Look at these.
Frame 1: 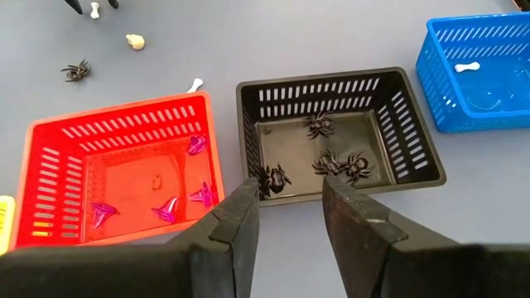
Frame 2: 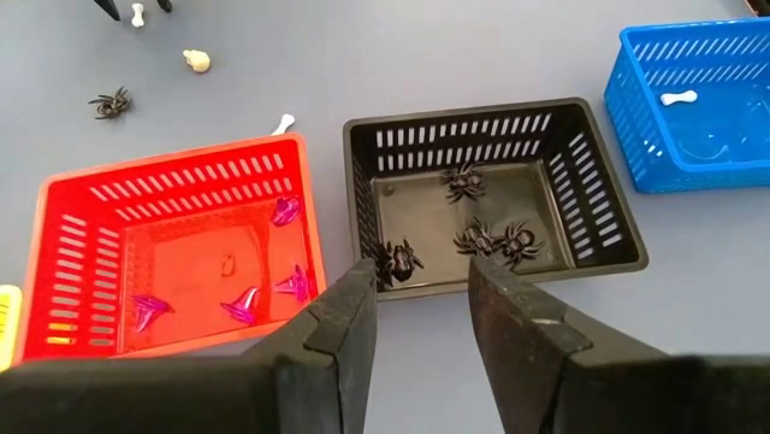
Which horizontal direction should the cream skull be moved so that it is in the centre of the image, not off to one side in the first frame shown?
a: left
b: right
b
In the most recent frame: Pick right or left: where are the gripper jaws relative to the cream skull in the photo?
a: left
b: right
b
